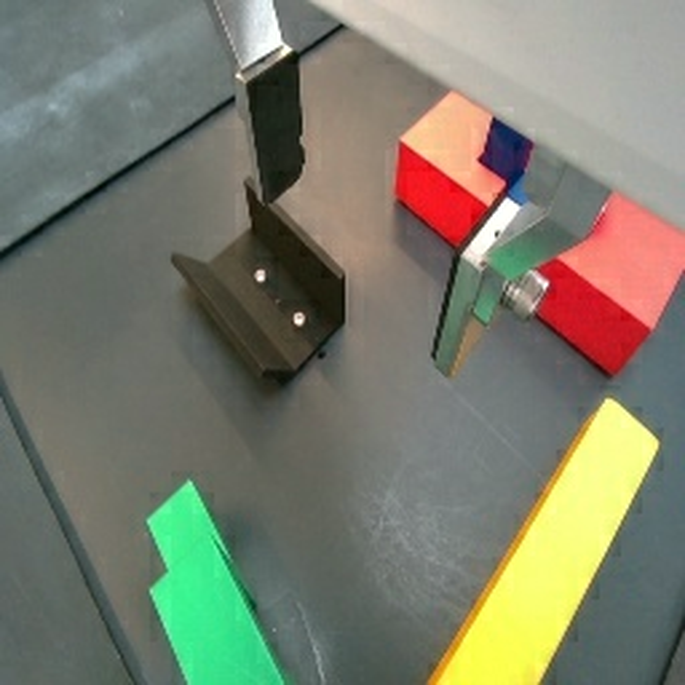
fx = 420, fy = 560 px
Prompt: How far back from the lens is the spot at pixel (36, 129)?
[A] 40.2 centimeters [B] 80.3 centimeters
Response: A

Prompt: farther from camera: the spot at pixel (207, 429) than the spot at pixel (394, 292)?
[A] No [B] Yes
Response: A

Prompt: At what distance from the camera does the spot at pixel (242, 370) appear?
[A] 16.0 centimeters [B] 34.1 centimeters [C] 3.5 centimeters [D] 7.5 centimeters
Response: B

